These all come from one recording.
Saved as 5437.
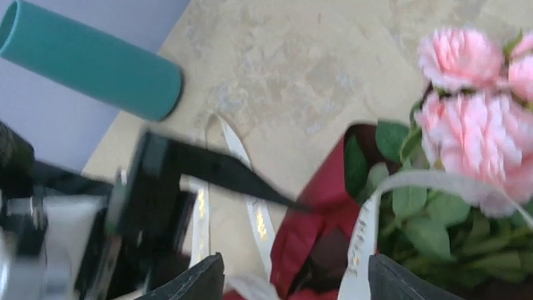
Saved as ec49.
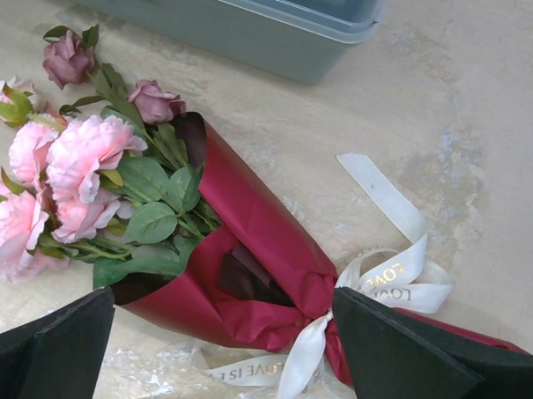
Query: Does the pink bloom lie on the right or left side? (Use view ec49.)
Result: left
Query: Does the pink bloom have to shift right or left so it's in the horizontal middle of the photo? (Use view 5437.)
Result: left
